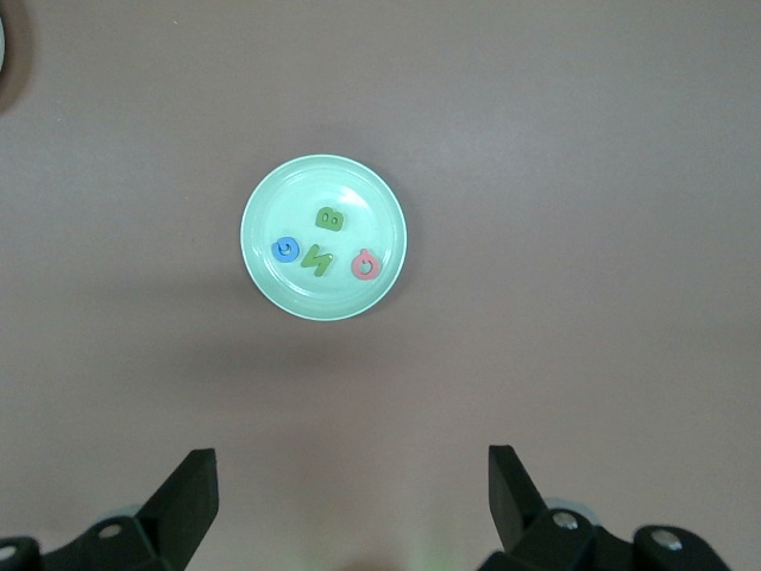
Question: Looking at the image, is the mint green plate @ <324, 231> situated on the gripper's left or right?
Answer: left

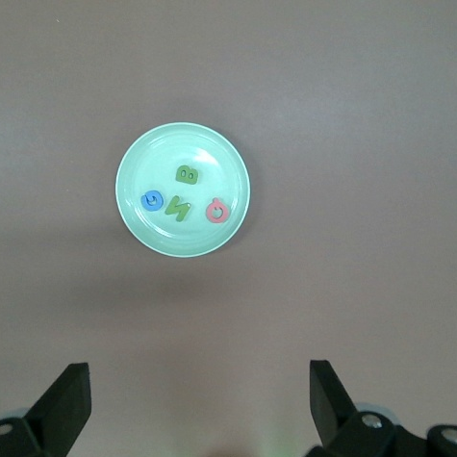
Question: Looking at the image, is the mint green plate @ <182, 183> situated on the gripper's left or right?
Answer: left

